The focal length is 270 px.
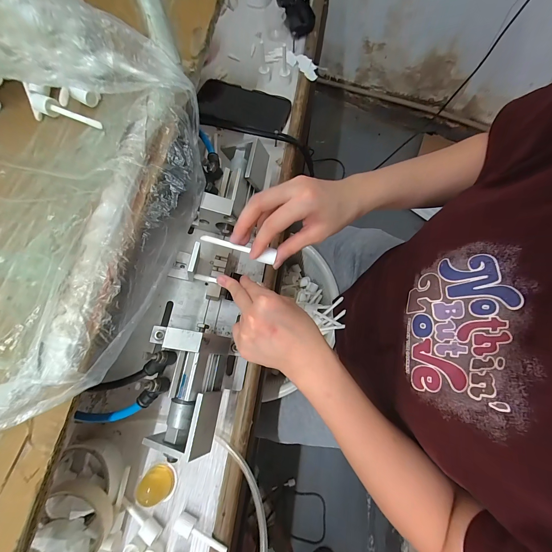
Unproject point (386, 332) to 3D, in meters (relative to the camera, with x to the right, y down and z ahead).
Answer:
(0.131, 0.067, 0.316)

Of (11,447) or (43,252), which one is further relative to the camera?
(43,252)

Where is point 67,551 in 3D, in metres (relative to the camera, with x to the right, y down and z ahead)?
(-0.213, 0.281, 0.272)

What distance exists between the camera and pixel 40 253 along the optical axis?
0.250 meters

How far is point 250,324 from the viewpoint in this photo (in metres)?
0.248

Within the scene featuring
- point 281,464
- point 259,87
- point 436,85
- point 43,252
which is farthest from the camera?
point 436,85

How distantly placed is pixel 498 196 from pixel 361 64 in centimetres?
143.7

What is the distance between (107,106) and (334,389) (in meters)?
0.390

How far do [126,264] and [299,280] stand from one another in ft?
1.443

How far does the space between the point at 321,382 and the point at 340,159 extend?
1344mm

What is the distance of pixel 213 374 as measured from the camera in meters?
0.296

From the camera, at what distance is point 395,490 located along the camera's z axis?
24.1cm

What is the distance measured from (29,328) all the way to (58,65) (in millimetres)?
250

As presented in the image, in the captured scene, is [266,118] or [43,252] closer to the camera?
[43,252]

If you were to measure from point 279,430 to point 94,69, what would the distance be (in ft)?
1.966

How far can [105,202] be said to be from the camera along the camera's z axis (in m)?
0.248

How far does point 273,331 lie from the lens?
0.250 meters

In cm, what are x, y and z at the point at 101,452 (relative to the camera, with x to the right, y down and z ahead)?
(-20.6, 20.8, 31.4)

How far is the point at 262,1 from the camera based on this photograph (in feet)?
1.818

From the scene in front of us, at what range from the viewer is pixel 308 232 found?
27.5 cm

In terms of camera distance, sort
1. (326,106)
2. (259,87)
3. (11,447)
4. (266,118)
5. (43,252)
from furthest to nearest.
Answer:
(326,106), (266,118), (259,87), (43,252), (11,447)

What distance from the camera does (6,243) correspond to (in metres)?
0.258
